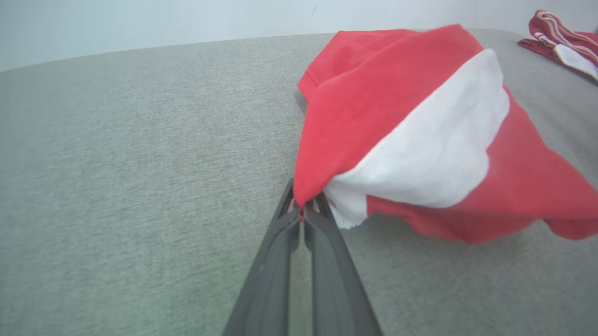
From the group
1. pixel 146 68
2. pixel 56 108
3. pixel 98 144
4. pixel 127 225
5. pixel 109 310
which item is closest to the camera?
pixel 109 310

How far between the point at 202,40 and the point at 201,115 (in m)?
0.38

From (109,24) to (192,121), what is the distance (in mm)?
417

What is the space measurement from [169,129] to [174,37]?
39.6 cm

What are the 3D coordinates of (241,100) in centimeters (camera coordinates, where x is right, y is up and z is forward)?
(-5.1, 6.8, 20.0)

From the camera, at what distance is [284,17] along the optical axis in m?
0.48

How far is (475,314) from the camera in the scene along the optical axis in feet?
0.37

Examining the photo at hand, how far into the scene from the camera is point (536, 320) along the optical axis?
0.368ft

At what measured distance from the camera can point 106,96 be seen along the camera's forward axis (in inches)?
7.86

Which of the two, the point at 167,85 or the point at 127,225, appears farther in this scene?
the point at 167,85

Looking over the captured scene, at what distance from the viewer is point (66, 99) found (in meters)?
0.20

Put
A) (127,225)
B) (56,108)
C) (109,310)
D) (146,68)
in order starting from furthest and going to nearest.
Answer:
(146,68) → (56,108) → (127,225) → (109,310)

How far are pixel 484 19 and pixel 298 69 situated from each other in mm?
758

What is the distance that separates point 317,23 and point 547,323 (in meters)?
0.60

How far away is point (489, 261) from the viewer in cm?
13.0

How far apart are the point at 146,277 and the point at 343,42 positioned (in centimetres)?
23.0

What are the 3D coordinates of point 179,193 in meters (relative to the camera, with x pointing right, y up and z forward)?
(-0.074, -0.010, 0.138)

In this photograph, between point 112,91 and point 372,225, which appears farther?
point 112,91

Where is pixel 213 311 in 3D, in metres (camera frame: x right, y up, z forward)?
(-0.041, -0.063, 0.105)

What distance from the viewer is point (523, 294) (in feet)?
0.40

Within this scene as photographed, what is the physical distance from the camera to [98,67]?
24.3cm

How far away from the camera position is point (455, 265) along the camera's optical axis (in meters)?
0.13

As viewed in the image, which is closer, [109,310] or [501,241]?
[109,310]
